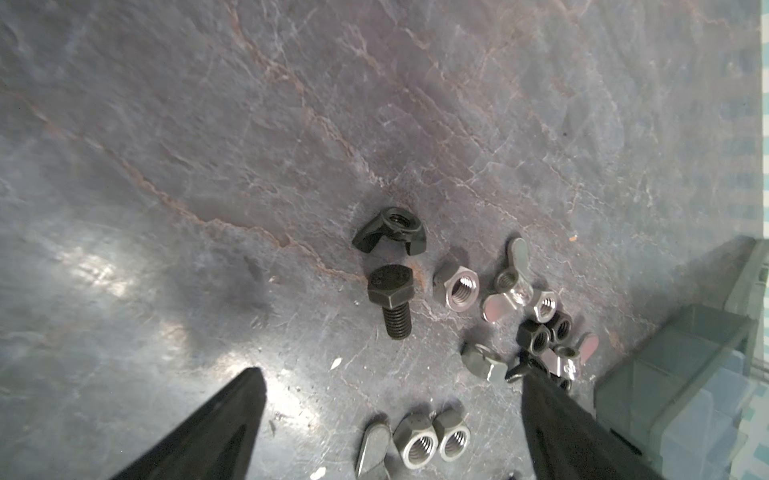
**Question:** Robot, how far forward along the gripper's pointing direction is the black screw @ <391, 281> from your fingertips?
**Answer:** around 1.6 inches

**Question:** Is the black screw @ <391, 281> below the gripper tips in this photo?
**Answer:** no

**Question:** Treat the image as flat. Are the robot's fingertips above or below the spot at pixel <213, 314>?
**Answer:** below

